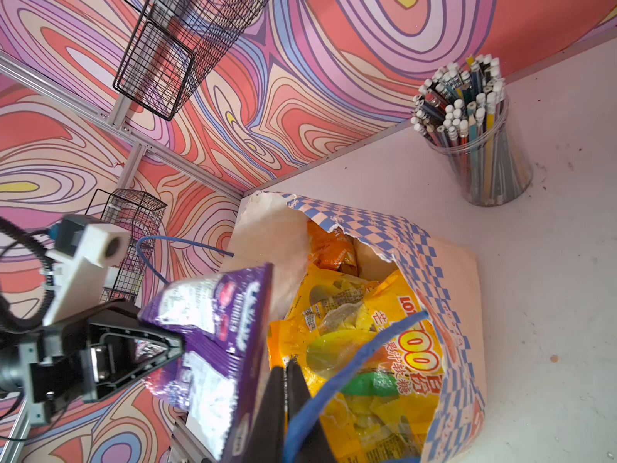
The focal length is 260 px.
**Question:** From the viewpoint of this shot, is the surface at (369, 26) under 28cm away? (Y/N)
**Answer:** N

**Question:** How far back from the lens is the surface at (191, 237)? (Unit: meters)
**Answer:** 0.870m

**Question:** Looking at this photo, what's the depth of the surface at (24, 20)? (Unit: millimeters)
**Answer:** 488mm

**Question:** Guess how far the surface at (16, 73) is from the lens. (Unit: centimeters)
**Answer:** 57.0cm

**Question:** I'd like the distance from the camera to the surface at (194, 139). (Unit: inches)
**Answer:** 30.2in

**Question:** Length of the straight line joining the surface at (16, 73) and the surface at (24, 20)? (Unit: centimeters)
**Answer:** 15.9cm

